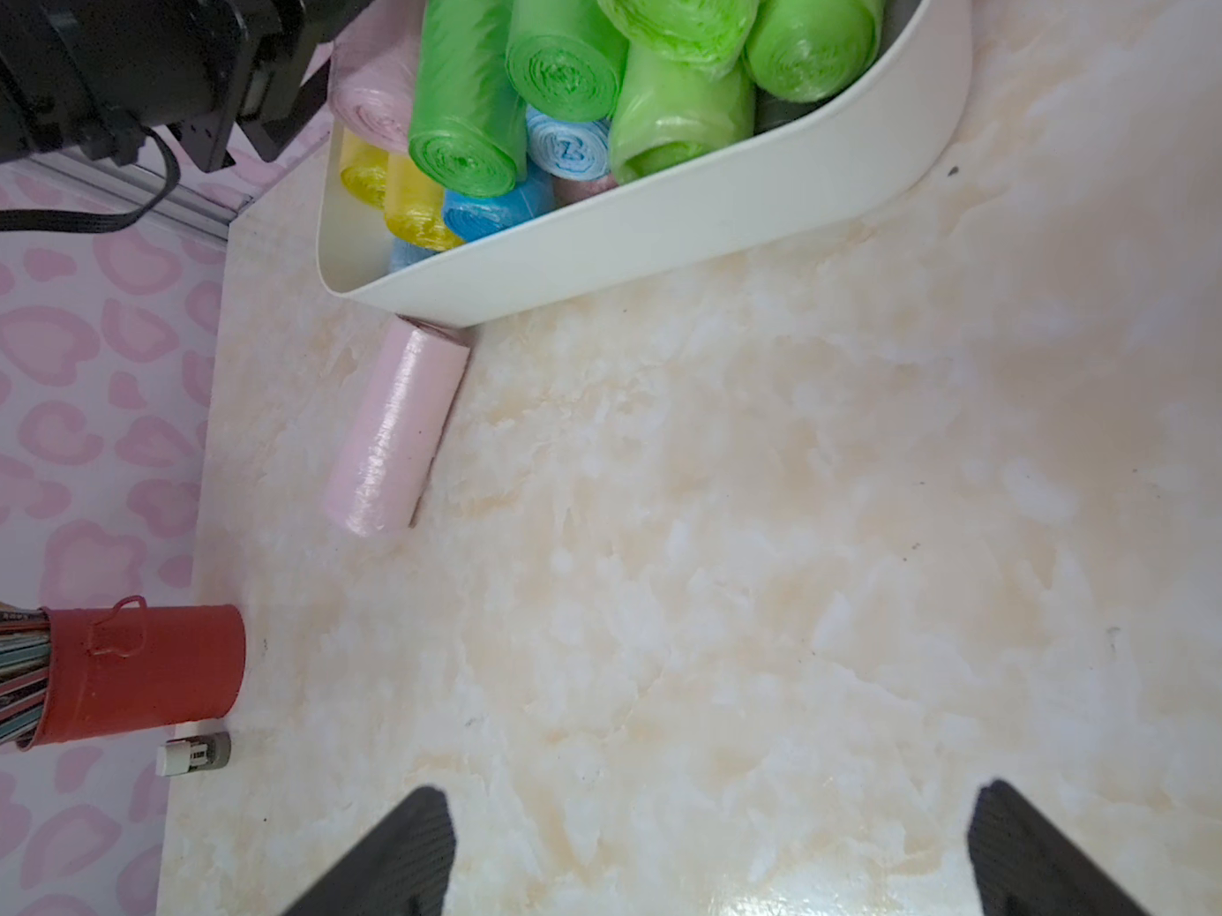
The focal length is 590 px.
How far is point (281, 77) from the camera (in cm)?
21.2
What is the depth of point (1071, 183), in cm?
21.6
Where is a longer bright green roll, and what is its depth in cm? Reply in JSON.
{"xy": [681, 0], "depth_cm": 19.2}
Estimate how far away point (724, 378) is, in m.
0.285
